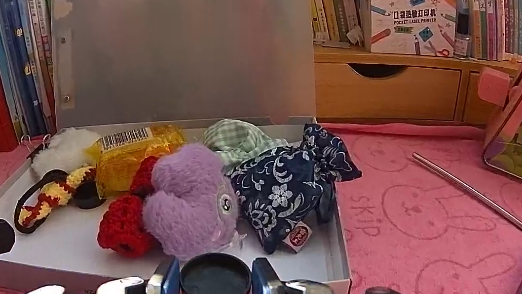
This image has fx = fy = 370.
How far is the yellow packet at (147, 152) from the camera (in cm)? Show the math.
Actual size ≈ 8.5 cm
Edges: (96, 169), (185, 141)
Apparent size = √((185 − 96)² + (169 − 141)²) = 93 px
Depth = focal length × actual size ÷ apparent size = 370 × 8.5 ÷ 93 = 33.8 cm
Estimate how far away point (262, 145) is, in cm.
32.2
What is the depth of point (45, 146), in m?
0.38
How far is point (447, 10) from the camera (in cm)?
34.5
